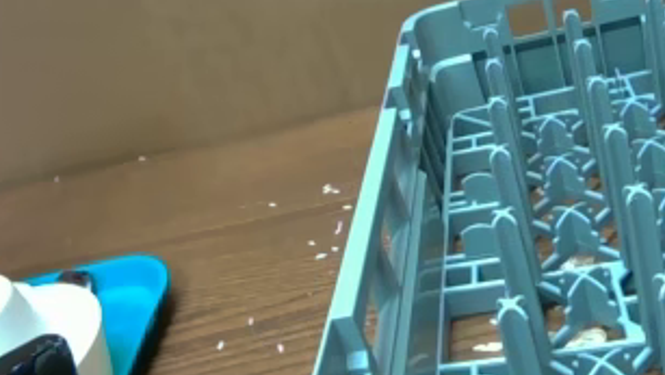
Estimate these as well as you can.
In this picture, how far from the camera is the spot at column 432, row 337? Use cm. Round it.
Depth: 33cm.
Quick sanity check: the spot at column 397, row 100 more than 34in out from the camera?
No.
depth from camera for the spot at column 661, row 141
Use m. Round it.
It's 0.42m away.
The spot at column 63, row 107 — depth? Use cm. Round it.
Looks like 70cm.
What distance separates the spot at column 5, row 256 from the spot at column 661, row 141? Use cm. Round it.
Approximately 52cm.
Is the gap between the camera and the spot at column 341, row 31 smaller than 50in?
Yes.
